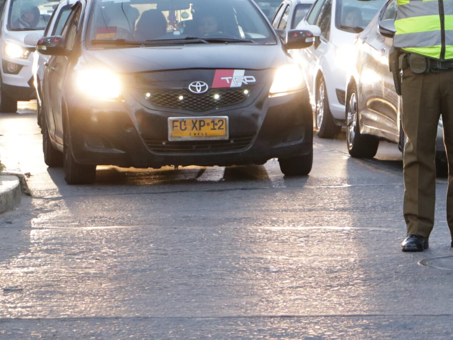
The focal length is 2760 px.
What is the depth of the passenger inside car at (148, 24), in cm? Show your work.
Endpoints: (135, 24), (167, 24)
Physical size ≈ 24.9 cm
Size in the image = 167 - 135 = 32 px
Depth = focal length * physical size / size in the image = 2760 * 24.9 / 32 = 2147.6 cm
